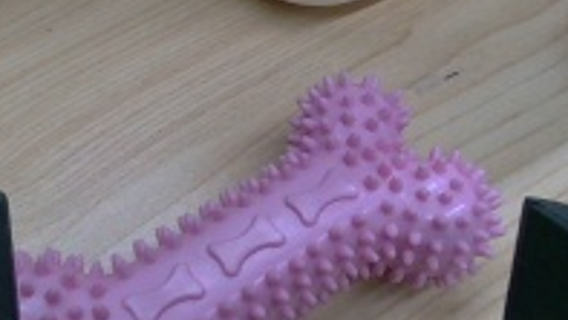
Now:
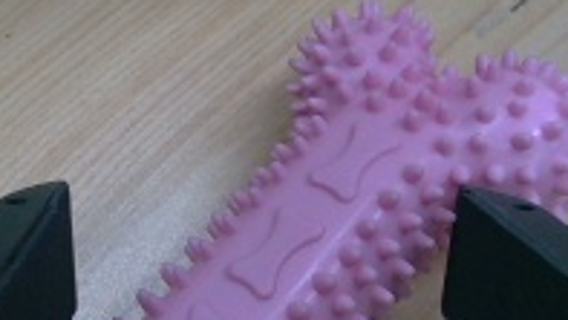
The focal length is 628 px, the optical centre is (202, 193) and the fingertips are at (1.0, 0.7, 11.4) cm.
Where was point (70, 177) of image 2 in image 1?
[79, 143]
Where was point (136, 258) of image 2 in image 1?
[130, 213]
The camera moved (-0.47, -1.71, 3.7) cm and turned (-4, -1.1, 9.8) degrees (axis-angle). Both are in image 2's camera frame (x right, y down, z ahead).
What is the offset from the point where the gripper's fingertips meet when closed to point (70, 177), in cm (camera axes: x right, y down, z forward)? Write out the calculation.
Match in image 1: (79, 143)
Lens distortion: small
Corrected for the turn = (79, 143) rotated by (4, 1.1, -9.8) degrees = (80, 120)
Parallax in y = 120 − 177 = -57 px
Pixels from centre = 120 − 193 = -73 px
Depth = (focal length × move down − pixels from centre × move ahead) ÷ parallax = (628 × (-1.71) − (-73) × 3.7) ÷ (-57) = (-1073.88 − (-270.1)) ÷ (-57) = -803.78 ÷ (-57) = 14.1 cm
Right of the camera = (x − centre x) × depth ÷ focal length = (70 − 202) × 14.1 ÷ 628 = -3.0 cm
Down from the camera = (y − centre y) × depth ÷ focal length = (177 − 193) × 14.1 ÷ 628 = -0.4 cm
Offset = (right, down, depth) − fingertips = (-3.0, -0.4, 14.1) − (1.0, 0.7, 11.4) = (-4.0, -1.1, 2.7) cm
If I closed now, would that point be between the fingertips? no
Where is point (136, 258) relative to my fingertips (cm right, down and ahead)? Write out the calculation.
Match in image 1: (130, 213)
Lens distortion: small
Corrected for the turn = (130, 213) rotated by (4, 1.1, -9.8) degrees = (143, 180)
Parallax in y = 180 − 258 = -78 px
Pixels from centre = 180 − 193 = -13 px
Depth = (focal length × move down − pixels from centre × move ahead) ÷ parallax = (628 × (-1.71) − (-13) × 3.7) ÷ (-78) = (-1073.88 − (-48.1)) ÷ (-78) = -1025.78 ÷ (-78) = 13.2 cm
Right of the camera = (x − centre x) × depth ÷ focal length = (136 − 202) × 13.2 ÷ 628 = -1.4 cm
Down from the camera = (y − centre y) × depth ÷ focal length = (258 − 193) × 13.2 ÷ 628 = 1.4 cm
Offset = (right, down, depth) − fingertips = (-1.4, 1.4, 13.2) − (1.0, 0.7, 11.4) = (-2.4, 0.7, 1.8) cm
If I closed now, would that point be between the fingertips? maybe
